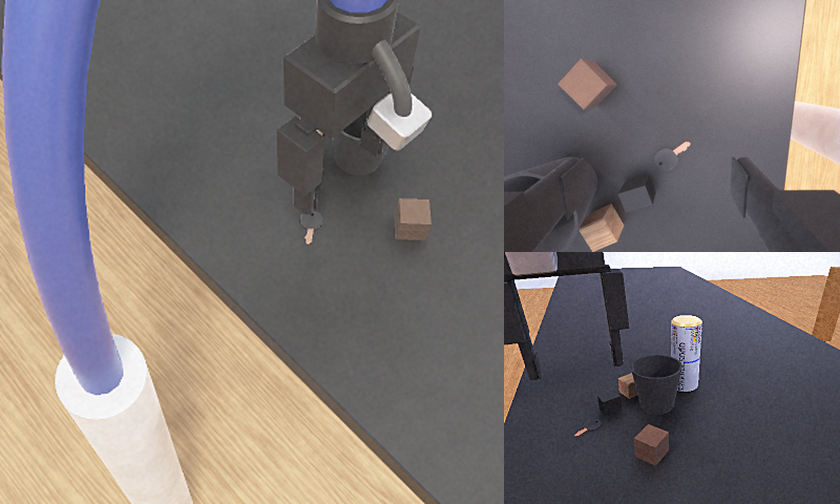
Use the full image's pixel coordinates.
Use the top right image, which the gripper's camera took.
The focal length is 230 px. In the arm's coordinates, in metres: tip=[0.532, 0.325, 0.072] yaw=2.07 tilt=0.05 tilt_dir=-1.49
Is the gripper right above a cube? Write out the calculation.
Cube: pixel (601, 228)
Going straight down, the gripper lands at: (670, 132)
Gap right in the image ≈ -0.073 m
Gap up in the image ≈ -0.098 m
Image right, in the arm's axes = (cos(yaw), sin(yaw)) = (cos(2.07), sin(2.07)) = (-0.479, 0.878)
Image up, in the arm's axes = (-sin(yaw), cos(yaw)) = (-0.878, -0.479)
Move = gap right * image right + gap up * image up = -0.073 * (-0.479, 0.878) + (-0.098) * (-0.878, -0.479) = (0.121, -0.017) m
Target = tip + move = (0.532, 0.325) + (0.121, -0.017) = (0.653, 0.308) m
Distance to move = sqrt(0.121^2 + (-0.017)^2) = 0.122 m
Lined up (within 0.02 m)? 0.122 >= 0.02, so no
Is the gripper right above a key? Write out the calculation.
Key: pixel (669, 157)
Going straight down, the gripper lands at: (670, 132)
Gap right in the image ≈ -0.001 m
Gap up in the image ≈ -0.027 m
Image right, in the arm's axes = (cos(yaw), sin(yaw)) = (cos(2.07), sin(2.07)) = (-0.479, 0.878)
Image up, in the arm's axes = (-sin(yaw), cos(yaw)) = (-0.878, -0.479)
Move = gap right * image right + gap up * image up = -0.001 * (-0.479, 0.878) + (-0.027) * (-0.878, -0.479) = (0.024, 0.012) m
Target = tip + move = (0.532, 0.325) + (0.024, 0.012) = (0.556, 0.337) m
Distance to move = sqrt(0.024^2 + 0.012^2) = 0.027 m
Lined up (within 0.02 m)? 0.027 >= 0.02, so no
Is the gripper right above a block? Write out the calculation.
Block: pixel (637, 193)
Going straight down, the gripper lands at: (670, 132)
Gap right in the image ≈ -0.033 m
Gap up in the image ≈ -0.059 m
Image right, in the arm's axes = (cos(yaw), sin(yaw)) = (cos(2.07), sin(2.07)) = (-0.479, 0.878)
Image up, in the arm's axes = (-sin(yaw), cos(yaw)) = (-0.878, -0.479)
Move = gap right * image right + gap up * image up = -0.033 * (-0.479, 0.878) + (-0.059) * (-0.878, -0.479) = (0.068, -0.001) m
Target = tip + move = (0.532, 0.325) + (0.068, -0.001) = (0.600, 0.324) m
Distance to move = sqrt(0.068^2 + (-0.001)^2) = 0.068 m
Lined up (within 0.02 m)? 0.068 >= 0.02, so no
